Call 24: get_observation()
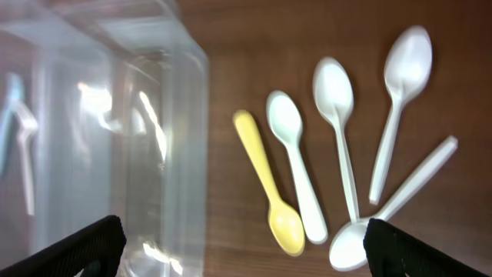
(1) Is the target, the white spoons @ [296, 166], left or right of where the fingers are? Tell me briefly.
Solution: For the white spoons @ [296, 166], it's right.
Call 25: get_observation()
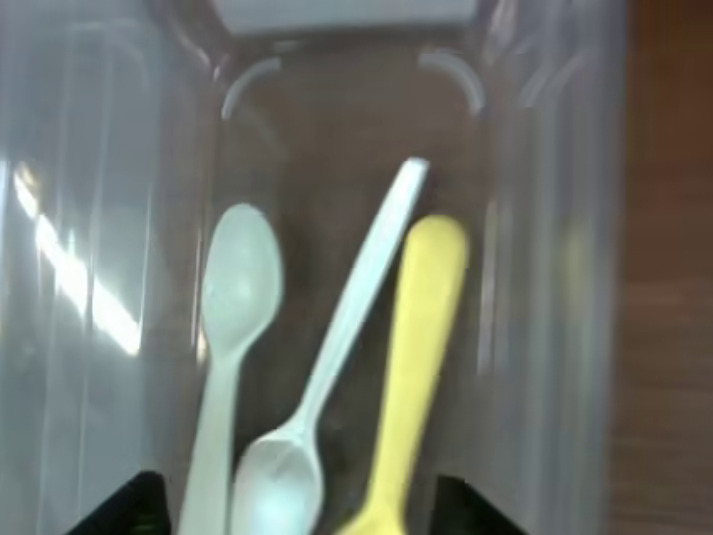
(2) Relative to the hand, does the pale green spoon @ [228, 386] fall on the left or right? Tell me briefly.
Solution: I'd say left.
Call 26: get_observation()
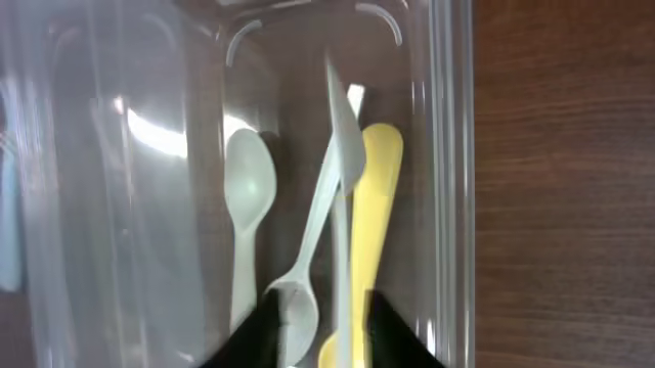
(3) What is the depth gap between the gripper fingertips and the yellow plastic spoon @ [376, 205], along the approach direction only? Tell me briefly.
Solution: It's 75 millimetres.
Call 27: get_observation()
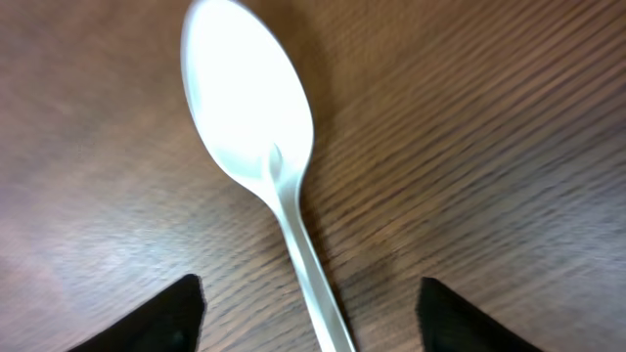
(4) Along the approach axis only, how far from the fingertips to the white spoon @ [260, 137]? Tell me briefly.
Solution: 34 millimetres more.
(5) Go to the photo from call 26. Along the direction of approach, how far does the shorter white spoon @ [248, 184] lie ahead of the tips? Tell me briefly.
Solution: Roughly 95 millimetres.
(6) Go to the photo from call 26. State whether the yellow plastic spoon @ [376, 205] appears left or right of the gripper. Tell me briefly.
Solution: Right, judging by the image.
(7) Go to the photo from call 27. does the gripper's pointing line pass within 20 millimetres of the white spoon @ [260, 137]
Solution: no
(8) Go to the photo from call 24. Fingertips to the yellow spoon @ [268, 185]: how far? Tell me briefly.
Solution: 176 millimetres in a straight line.
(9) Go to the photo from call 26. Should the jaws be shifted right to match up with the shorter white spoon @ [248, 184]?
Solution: no
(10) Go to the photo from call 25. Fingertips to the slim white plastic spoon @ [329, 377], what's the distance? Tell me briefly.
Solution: 103 millimetres away.
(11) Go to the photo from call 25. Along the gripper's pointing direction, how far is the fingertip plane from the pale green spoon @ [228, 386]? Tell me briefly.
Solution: I'd say 107 millimetres.
